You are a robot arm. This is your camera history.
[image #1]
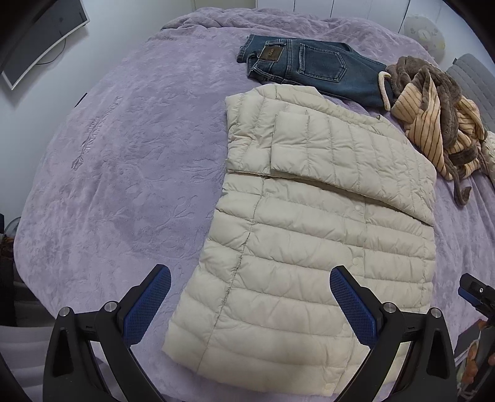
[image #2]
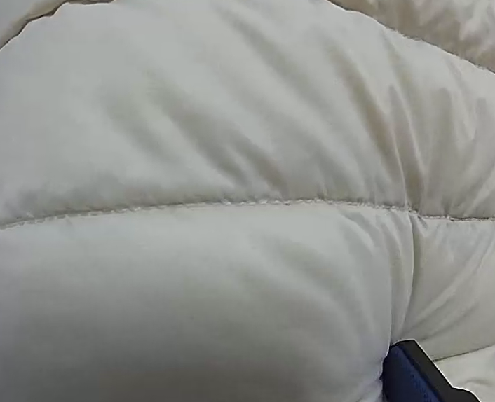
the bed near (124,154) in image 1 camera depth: 317 millimeters
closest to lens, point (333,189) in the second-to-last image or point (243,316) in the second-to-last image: Point (243,316) in the second-to-last image
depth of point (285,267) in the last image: 76 millimeters
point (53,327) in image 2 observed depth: 65 millimeters
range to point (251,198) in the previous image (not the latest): 262 millimeters
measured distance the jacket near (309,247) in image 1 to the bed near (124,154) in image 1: 379 millimeters
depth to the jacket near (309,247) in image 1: 232 millimeters
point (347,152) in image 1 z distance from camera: 266 millimeters
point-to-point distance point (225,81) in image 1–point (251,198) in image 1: 335 millimeters
